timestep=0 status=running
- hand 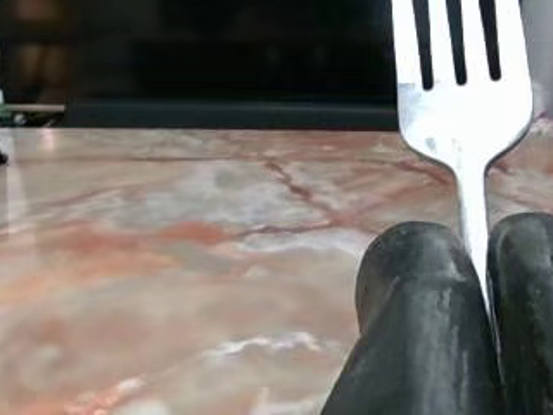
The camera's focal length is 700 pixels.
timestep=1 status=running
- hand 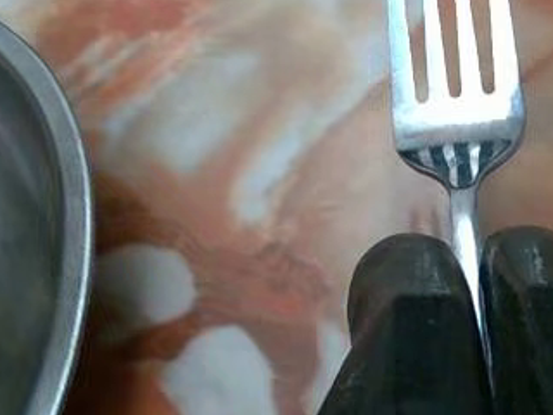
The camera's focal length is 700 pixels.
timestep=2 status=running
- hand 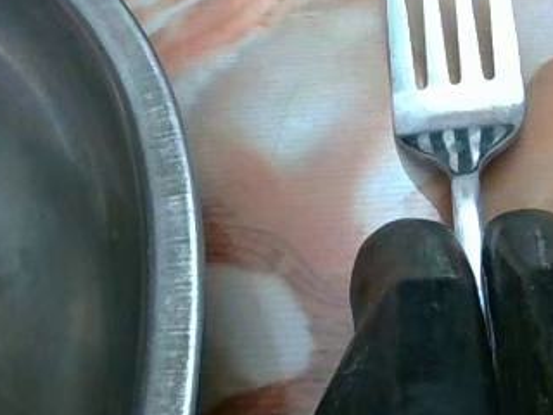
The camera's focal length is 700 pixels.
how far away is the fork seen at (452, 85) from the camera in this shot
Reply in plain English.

0.127 meters from the camera.

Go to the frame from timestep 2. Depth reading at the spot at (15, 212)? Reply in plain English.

0.121 meters, roughly.

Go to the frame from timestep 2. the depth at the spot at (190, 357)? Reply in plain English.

0.072 meters, roughly.

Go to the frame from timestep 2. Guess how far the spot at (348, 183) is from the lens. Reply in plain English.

Estimated at 0.118 meters.

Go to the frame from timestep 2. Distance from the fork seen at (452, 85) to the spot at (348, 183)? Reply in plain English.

Straight line: 0.029 meters.

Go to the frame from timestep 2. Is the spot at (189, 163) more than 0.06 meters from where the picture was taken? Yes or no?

yes

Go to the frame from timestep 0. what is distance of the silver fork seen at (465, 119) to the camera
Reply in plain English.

0.118 meters.

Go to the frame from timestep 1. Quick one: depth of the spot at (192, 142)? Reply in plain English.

Somewhere near 0.182 meters.

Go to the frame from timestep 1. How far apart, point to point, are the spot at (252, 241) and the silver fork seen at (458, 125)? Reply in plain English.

Around 0.058 meters.

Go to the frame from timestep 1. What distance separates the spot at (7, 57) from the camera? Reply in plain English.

Roughly 0.171 meters from the viewpoint.

